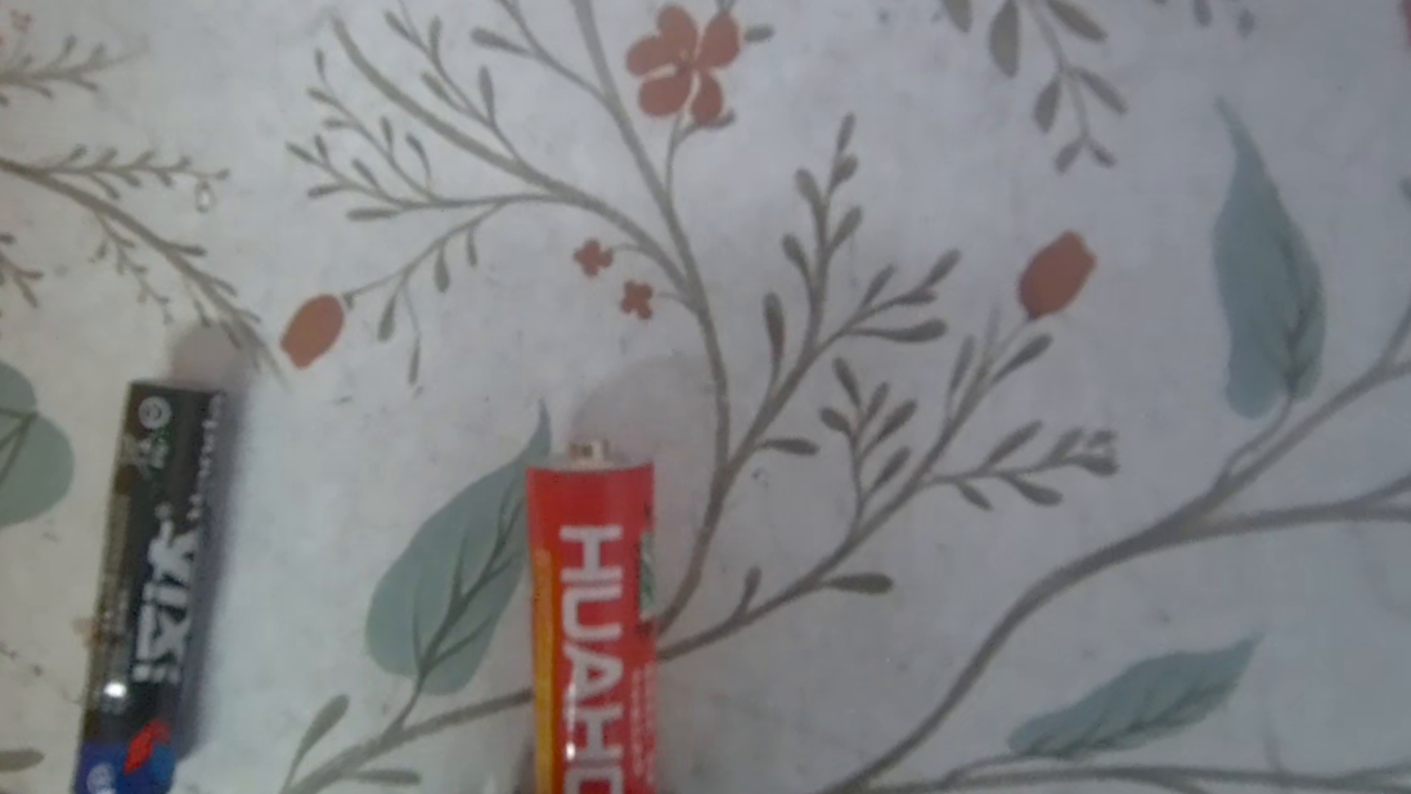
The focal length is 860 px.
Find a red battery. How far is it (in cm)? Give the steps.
Pixel: (594, 674)
Edge pixels: (537, 714), (654, 712)
Apparent size = √((654 - 537)² + (714 - 712)²) = 117 px
True size ≈ 1.2 cm
Distance = focal length × true size / apparent size = 860 × 1.2 / 117 = 8.8 cm
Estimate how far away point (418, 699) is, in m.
0.099
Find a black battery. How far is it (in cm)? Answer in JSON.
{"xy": [151, 593], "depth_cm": 9.1}
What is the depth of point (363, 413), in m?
0.099
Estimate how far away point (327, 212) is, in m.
0.100
